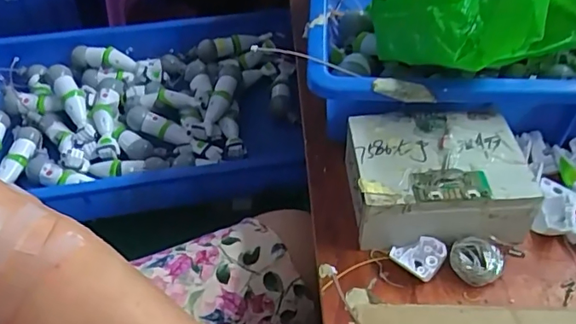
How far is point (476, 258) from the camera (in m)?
0.352
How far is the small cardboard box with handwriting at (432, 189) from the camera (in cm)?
39.5
